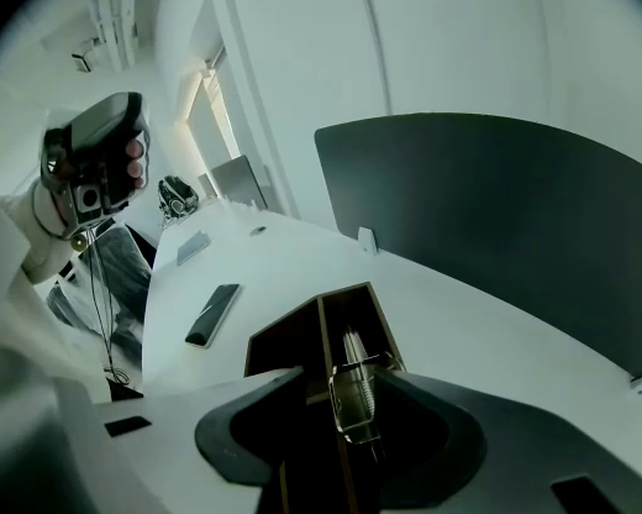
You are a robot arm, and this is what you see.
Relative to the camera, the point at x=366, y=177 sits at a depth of 31 centimeters.
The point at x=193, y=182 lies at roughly 211 centimeters from the camera.
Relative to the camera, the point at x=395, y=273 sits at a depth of 33 centimeters.
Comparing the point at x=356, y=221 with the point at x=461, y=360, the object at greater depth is the point at x=356, y=221.
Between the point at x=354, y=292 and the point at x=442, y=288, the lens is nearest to the point at x=354, y=292.
